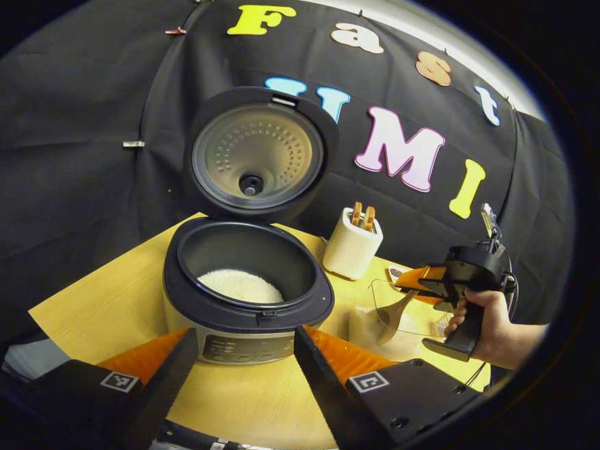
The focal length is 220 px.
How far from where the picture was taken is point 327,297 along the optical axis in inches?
10.76

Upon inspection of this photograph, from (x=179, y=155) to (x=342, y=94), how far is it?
0.717m

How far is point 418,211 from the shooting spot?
0.837m

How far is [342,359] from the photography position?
9.7 centimetres

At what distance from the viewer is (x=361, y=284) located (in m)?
0.606

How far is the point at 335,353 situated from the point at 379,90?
3.132 feet

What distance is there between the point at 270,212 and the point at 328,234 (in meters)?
0.527

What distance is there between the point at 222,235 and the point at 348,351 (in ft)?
0.982

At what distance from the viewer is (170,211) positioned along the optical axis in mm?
839

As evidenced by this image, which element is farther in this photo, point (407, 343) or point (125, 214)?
point (125, 214)

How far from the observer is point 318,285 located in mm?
290

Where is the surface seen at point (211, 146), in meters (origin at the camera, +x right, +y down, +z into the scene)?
(-0.122, -0.133, 0.282)

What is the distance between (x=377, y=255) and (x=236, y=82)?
993mm

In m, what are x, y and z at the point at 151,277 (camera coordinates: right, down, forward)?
(-0.297, 0.124, 0.357)

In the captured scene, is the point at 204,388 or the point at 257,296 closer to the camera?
the point at 204,388

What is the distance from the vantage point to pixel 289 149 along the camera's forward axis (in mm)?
320

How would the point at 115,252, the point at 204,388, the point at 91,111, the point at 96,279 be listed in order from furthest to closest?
1. the point at 115,252
2. the point at 91,111
3. the point at 96,279
4. the point at 204,388

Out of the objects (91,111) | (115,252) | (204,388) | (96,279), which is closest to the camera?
(204,388)

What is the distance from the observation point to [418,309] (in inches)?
19.72

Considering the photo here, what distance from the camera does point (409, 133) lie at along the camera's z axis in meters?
0.732

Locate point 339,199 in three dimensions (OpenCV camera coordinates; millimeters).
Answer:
(155, -110, 835)

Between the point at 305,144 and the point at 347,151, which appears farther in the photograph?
the point at 347,151

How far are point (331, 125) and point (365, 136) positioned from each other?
561mm
